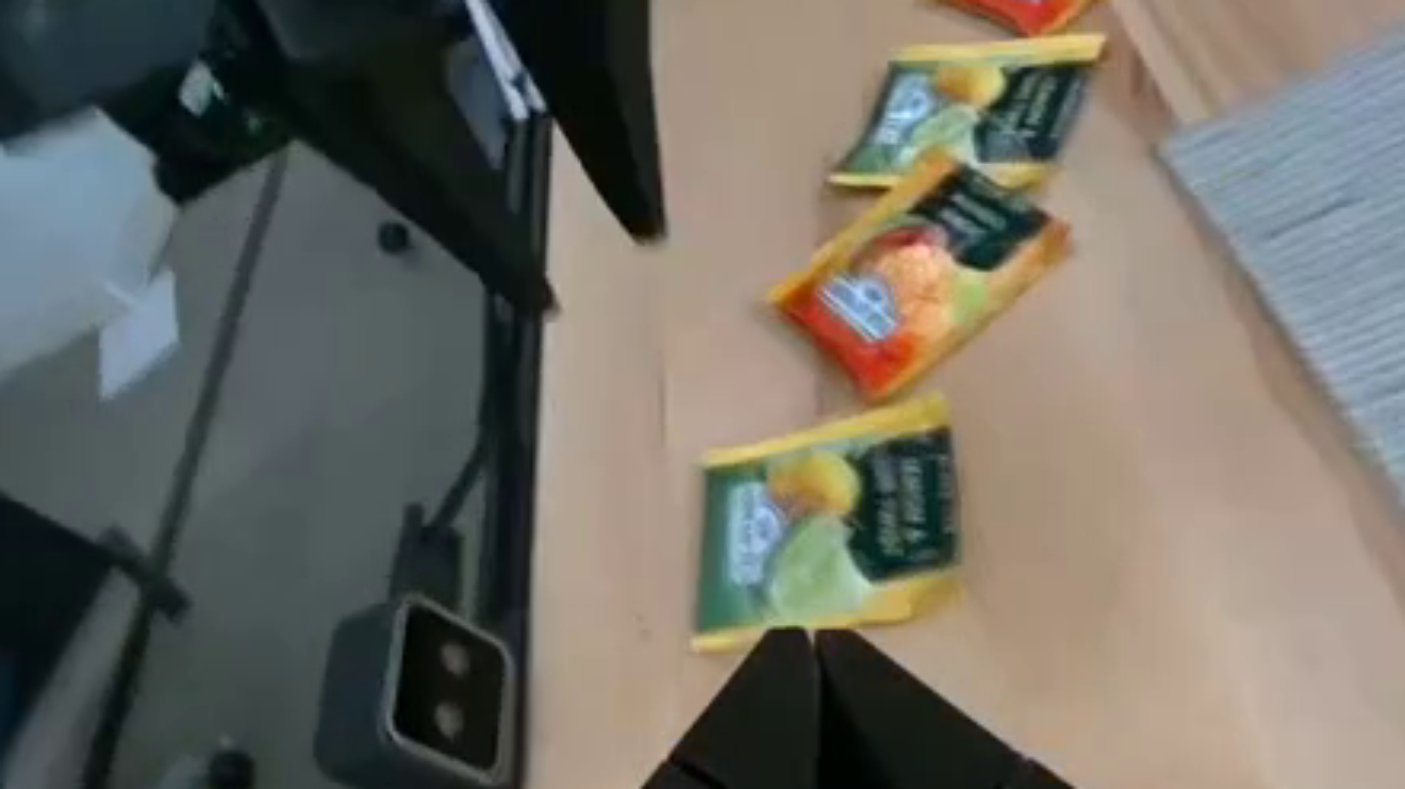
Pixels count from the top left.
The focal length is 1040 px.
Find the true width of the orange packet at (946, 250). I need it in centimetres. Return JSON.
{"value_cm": 7}
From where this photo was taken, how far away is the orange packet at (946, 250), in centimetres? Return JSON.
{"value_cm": 32}
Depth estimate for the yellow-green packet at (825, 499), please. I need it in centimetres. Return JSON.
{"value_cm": 29}
